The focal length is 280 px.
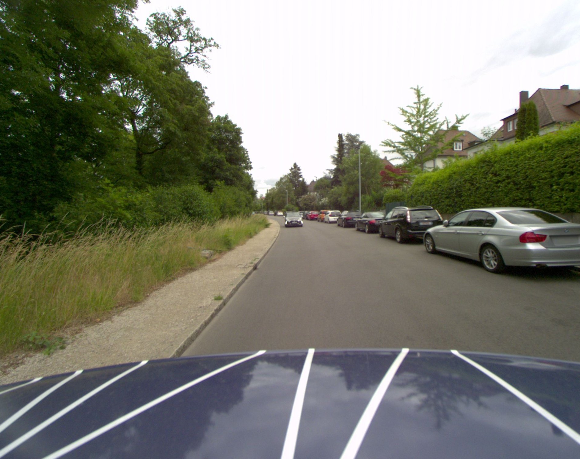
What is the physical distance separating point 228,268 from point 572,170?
9.89 m

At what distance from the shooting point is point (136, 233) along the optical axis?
8310 mm

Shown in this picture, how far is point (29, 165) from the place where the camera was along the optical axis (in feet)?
27.9

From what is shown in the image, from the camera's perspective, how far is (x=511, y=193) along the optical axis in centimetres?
960

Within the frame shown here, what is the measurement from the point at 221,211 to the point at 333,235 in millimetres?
7398

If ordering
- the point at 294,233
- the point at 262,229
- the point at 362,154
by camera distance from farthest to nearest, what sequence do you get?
the point at 362,154, the point at 262,229, the point at 294,233

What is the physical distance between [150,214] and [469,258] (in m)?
10.0

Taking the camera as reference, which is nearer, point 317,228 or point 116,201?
point 116,201

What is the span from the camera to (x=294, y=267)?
835 centimetres

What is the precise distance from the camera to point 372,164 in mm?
31462

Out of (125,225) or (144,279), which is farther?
(125,225)

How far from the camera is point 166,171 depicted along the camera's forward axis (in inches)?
661

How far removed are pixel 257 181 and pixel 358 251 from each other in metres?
38.1

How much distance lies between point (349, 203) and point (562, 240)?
106 ft

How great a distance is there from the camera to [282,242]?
603 inches

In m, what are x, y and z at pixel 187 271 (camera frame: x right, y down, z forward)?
(-2.48, 1.00, 7.16)

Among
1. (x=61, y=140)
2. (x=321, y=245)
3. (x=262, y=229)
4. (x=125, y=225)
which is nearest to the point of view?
(x=125, y=225)

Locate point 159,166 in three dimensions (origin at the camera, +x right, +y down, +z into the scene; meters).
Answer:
(-7.51, -3.68, 16.68)

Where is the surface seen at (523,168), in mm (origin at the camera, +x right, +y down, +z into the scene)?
(7865, -2029, 8612)

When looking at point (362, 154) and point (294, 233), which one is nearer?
point (294, 233)

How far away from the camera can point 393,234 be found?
1211cm

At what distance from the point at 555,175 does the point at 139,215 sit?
40.5 ft

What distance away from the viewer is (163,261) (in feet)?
21.3
